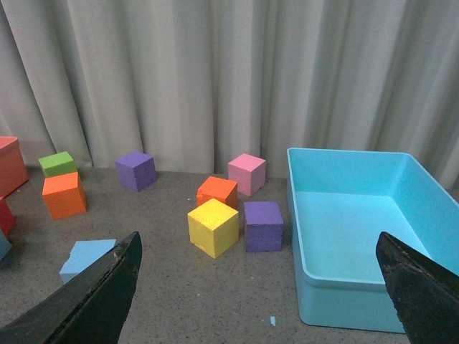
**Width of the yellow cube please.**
90 millimeters.

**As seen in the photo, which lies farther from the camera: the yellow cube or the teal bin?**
The teal bin.

